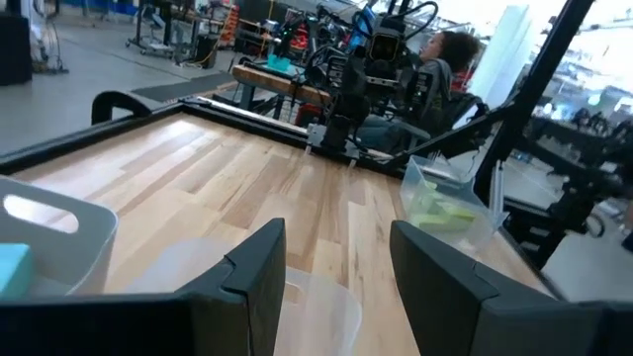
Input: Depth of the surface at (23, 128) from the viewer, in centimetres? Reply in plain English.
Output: Looking through the camera, the surface at (23, 128) is about 214.5cm away.
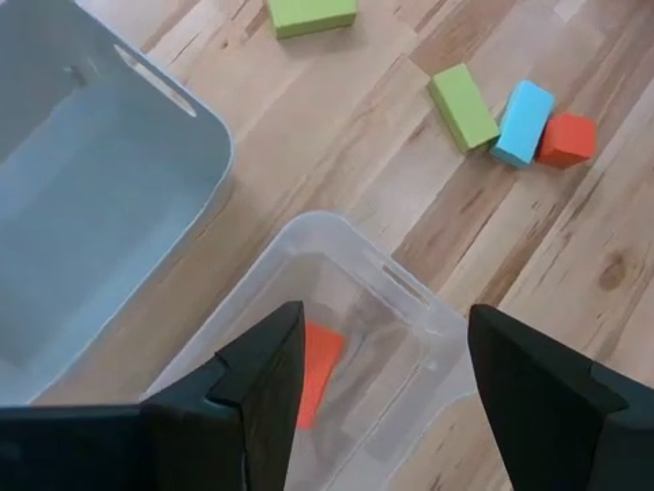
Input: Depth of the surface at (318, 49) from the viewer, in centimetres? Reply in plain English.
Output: Looking through the camera, the surface at (318, 49) is about 33.1cm away.
